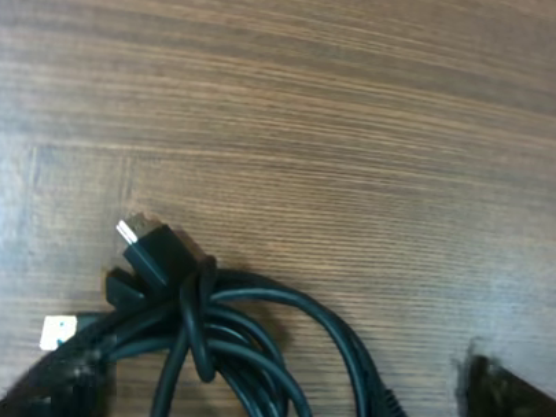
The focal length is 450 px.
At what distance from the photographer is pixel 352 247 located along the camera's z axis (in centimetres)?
20.5

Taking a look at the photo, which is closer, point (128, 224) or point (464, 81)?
point (128, 224)

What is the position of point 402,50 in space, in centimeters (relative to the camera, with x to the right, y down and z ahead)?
(6.1, -7.8, 21.8)

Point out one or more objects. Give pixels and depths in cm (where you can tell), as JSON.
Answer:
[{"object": "flat plug", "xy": [148, 250], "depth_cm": 17.5}, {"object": "cables", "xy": [253, 340]}]

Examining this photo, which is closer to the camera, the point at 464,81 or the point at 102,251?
the point at 102,251

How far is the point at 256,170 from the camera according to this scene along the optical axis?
7.84 inches

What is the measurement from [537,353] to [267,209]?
0.157 meters

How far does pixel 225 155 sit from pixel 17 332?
0.109 meters

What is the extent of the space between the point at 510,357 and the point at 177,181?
0.599ft

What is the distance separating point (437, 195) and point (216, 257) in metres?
0.110

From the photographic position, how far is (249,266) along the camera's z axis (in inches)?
7.70

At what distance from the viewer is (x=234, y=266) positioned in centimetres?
19.4

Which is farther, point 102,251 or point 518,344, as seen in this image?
point 518,344

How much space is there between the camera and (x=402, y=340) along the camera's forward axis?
0.207 meters

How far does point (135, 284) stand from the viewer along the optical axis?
7.01 inches

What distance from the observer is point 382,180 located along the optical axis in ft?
0.691

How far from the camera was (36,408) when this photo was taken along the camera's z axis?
0.069 m

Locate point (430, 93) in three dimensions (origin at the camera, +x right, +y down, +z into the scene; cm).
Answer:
(7.6, -5.7, 21.9)
